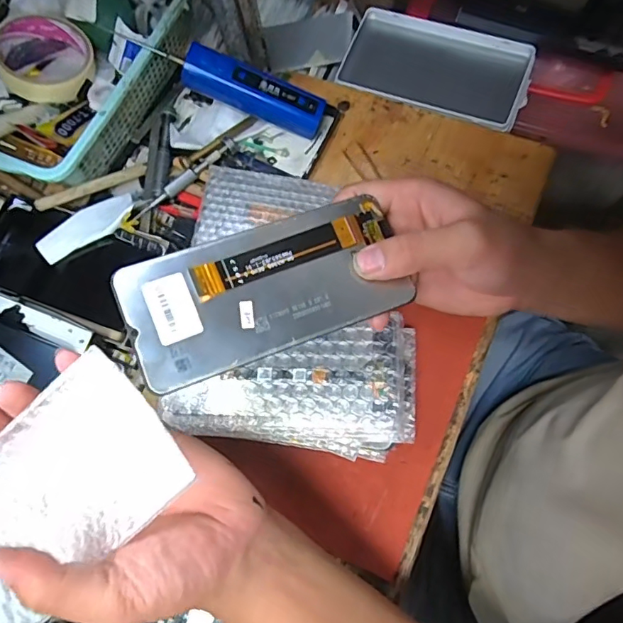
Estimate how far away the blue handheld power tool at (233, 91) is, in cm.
46.4
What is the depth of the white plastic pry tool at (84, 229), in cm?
45.3
